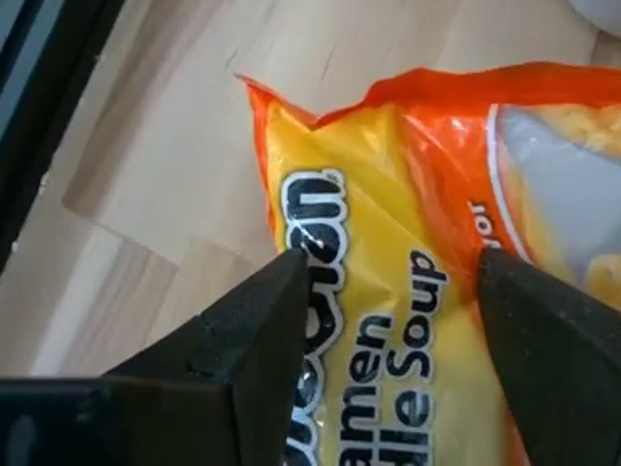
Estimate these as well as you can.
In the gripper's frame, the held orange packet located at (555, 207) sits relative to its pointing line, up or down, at 1.5 centimeters up.
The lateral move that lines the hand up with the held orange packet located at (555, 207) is 3.1 centimeters right.
